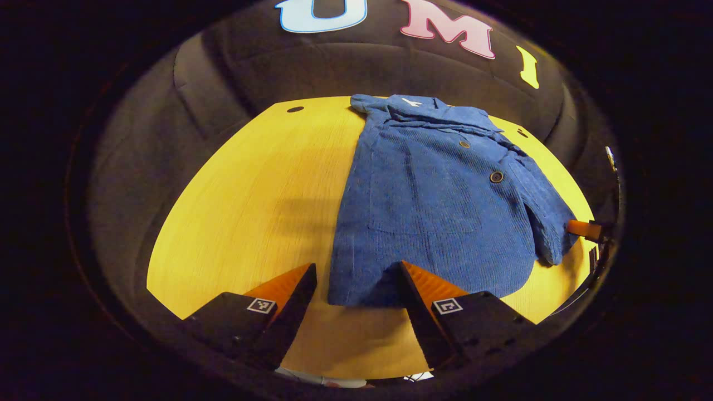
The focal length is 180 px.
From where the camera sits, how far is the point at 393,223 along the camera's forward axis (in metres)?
0.188

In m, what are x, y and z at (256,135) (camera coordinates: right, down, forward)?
(-0.247, -0.193, 0.361)

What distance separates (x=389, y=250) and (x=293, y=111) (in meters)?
0.522

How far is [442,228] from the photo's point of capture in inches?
7.05

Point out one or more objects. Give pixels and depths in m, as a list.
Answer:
- garment (434, 206): 0.198 m

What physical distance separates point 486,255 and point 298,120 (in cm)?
48.9

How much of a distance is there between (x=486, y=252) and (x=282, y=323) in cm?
20.4

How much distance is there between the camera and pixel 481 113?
0.360m

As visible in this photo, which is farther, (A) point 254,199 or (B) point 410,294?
(A) point 254,199

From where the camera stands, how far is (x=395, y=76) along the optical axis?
445 mm

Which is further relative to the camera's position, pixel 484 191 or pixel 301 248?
pixel 484 191

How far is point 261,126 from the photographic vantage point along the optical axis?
1.302ft

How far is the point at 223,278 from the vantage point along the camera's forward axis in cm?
14.7

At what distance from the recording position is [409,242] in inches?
6.80

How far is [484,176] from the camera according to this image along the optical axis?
227mm

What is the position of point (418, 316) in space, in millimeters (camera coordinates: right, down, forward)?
(38, 78, 84)

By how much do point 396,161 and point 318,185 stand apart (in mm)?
119

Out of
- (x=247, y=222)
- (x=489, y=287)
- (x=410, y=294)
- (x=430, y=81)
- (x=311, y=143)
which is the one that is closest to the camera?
(x=410, y=294)
